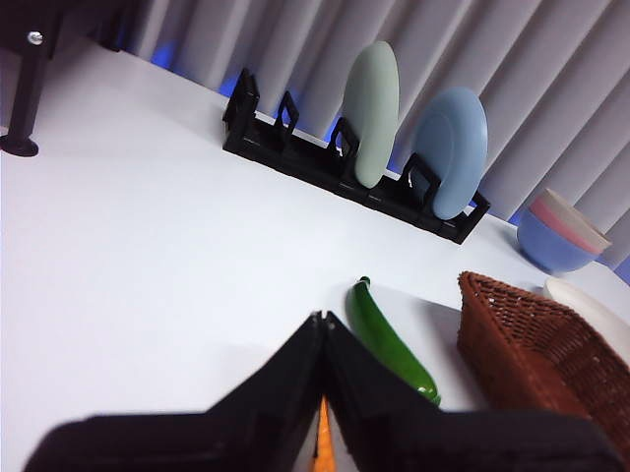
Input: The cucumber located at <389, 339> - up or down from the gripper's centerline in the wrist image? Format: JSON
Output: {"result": "down"}
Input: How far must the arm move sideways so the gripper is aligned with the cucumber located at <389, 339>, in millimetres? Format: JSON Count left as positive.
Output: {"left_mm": -53}
